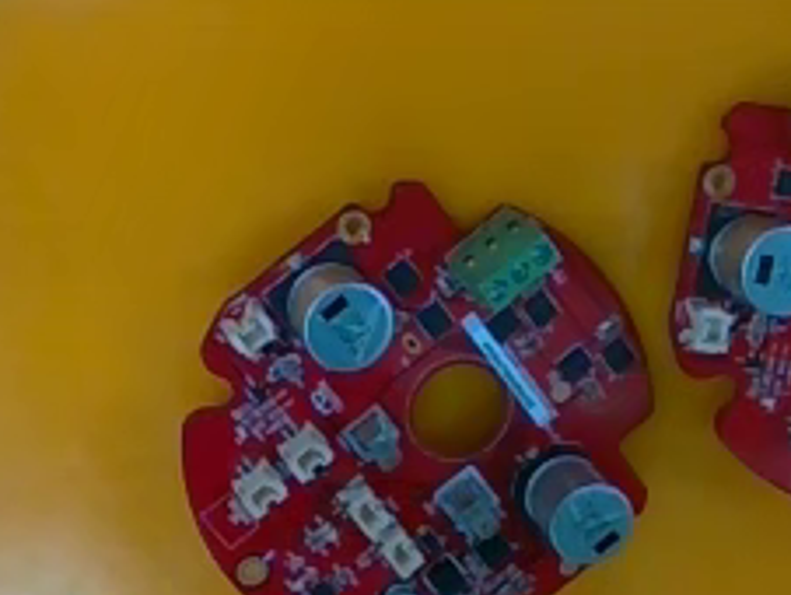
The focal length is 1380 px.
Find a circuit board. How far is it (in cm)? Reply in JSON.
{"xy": [316, 477], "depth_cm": 25.8}
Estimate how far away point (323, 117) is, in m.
0.25
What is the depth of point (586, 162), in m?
0.25
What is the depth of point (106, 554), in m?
0.28
